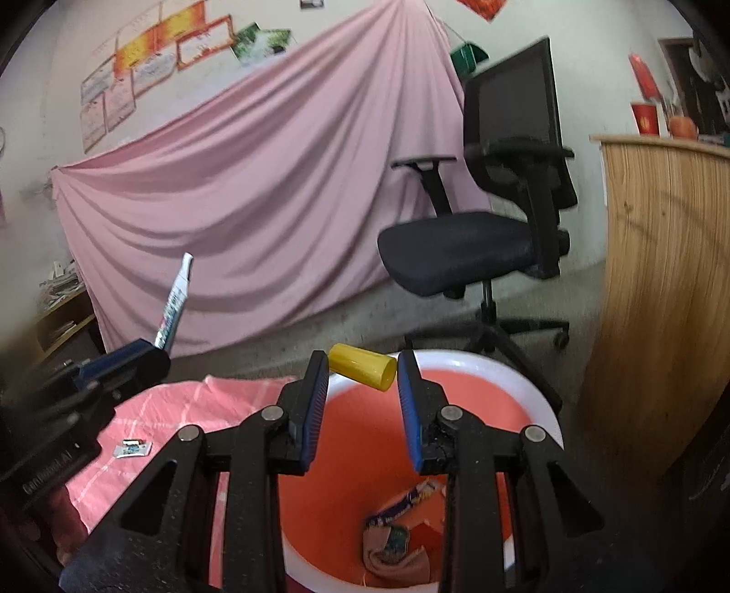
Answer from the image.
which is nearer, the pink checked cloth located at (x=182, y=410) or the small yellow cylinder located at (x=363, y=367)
the small yellow cylinder
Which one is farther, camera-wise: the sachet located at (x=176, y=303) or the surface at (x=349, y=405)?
the surface at (x=349, y=405)
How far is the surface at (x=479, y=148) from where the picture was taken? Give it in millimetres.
about 349 mm
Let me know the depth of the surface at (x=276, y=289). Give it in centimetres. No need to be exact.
about 103 cm
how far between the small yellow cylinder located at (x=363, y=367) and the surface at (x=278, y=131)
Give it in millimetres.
about 1004 mm
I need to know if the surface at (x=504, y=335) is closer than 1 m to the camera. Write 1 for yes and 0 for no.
1
